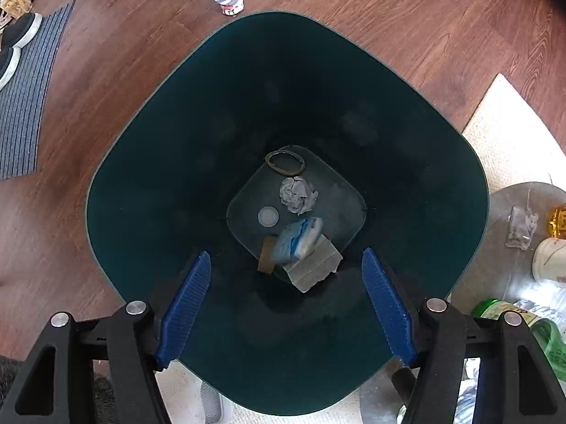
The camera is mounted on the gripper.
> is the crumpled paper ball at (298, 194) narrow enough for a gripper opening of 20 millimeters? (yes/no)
No
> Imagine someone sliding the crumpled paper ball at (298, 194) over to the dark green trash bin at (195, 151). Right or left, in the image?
Left
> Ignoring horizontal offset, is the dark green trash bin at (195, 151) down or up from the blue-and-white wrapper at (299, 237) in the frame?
Up
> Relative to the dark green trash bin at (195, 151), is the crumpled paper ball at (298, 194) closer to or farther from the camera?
Farther
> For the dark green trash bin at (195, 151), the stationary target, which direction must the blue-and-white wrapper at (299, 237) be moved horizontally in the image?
Left
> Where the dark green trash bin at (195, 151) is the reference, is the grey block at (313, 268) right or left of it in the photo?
Right
